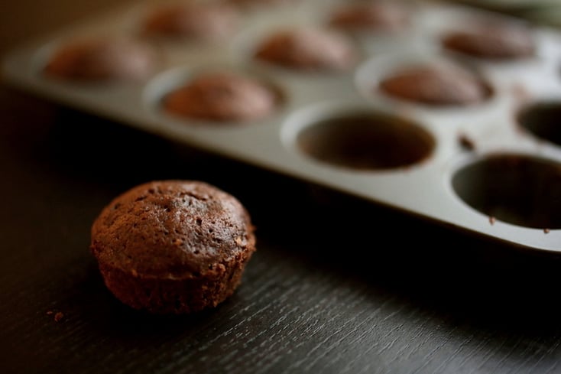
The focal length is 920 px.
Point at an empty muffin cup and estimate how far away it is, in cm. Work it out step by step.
Pixel: (366, 141)
Endpoints: (296, 138), (433, 143)
Size in the image = sqrt((433 - 296)^2 + (143 - 138)^2) = 137 px
Physical size ≈ 6.5 cm
Distance = focal length * physical size / size in the image = 920 * 6.5 / 137 = 43.6 cm
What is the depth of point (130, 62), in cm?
45.9
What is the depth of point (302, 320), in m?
0.33
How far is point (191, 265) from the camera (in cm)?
32.1
